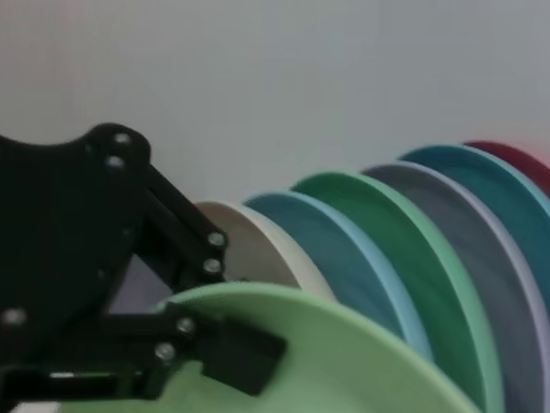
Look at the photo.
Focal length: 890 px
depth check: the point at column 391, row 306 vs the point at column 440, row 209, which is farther point at column 440, row 209
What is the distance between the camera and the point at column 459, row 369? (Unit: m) 0.363
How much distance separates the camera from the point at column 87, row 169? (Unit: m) 0.262
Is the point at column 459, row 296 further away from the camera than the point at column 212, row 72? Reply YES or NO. NO.
